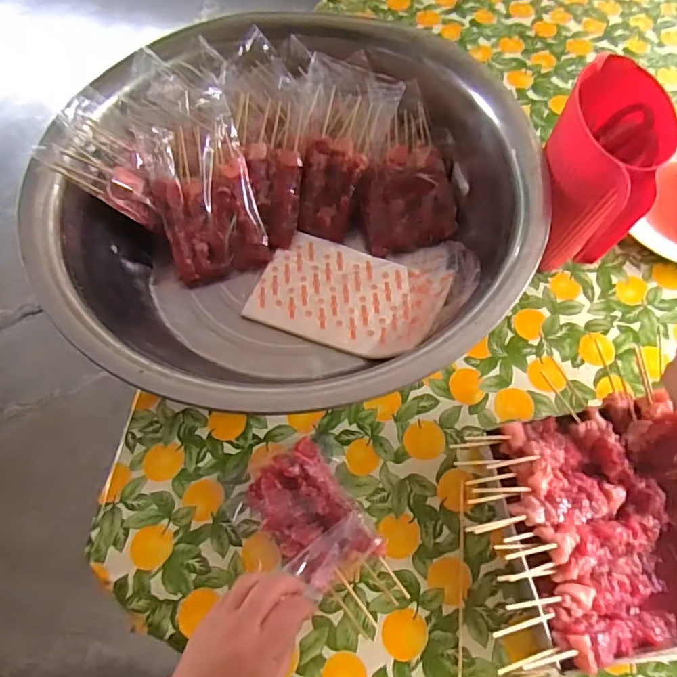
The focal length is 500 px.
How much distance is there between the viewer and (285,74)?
0.726 metres

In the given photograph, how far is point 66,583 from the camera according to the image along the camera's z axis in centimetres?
120.6

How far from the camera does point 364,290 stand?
2.245 feet

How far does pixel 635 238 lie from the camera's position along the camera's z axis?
0.712 metres

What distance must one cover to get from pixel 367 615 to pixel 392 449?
6.93 inches

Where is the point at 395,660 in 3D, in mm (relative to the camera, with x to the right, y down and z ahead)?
(56, 321, 504)

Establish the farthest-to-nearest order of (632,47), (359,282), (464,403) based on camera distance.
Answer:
(632,47), (359,282), (464,403)

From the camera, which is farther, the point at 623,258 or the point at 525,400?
the point at 623,258

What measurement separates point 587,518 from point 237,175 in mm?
589

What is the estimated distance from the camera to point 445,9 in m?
0.973

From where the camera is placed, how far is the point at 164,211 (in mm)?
683

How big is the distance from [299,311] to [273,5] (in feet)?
6.269

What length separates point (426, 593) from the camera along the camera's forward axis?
531 mm

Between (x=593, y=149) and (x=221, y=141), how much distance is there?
1.490 ft

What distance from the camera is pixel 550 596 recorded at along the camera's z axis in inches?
19.36

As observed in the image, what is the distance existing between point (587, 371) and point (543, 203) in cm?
22.2

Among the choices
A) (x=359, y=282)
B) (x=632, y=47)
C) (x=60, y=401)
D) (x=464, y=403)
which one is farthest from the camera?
(x=60, y=401)

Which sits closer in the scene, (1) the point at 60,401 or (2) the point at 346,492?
(2) the point at 346,492

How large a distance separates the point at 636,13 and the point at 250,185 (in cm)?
84.7

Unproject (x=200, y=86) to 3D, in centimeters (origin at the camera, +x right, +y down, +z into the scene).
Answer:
(-19.8, -36.1, 72.1)

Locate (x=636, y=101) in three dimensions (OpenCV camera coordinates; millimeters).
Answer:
(337, -267, 570)

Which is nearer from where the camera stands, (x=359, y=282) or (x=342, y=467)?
(x=342, y=467)

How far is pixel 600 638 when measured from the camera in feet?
1.539
